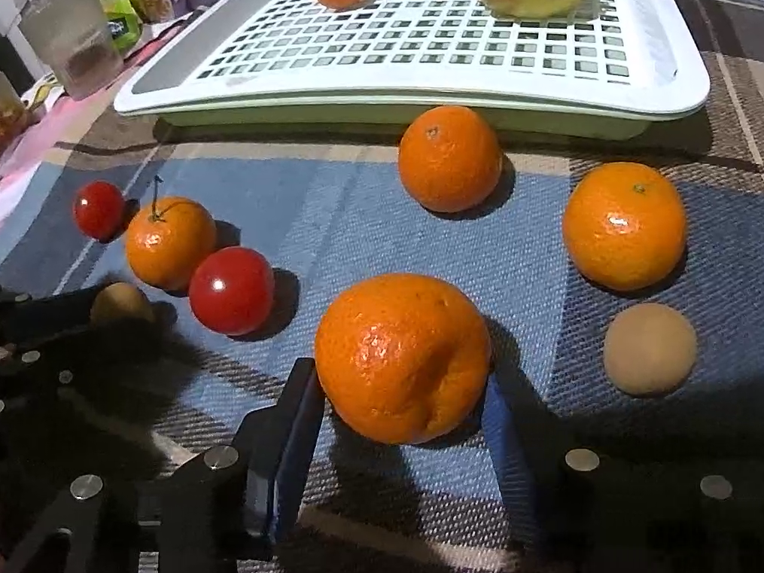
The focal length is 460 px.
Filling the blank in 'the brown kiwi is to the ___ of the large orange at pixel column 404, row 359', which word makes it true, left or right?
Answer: left
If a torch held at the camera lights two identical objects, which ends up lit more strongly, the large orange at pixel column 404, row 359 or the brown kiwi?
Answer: the large orange
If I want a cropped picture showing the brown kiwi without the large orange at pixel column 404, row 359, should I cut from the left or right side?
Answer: right
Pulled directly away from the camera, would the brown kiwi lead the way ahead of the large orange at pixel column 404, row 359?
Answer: yes
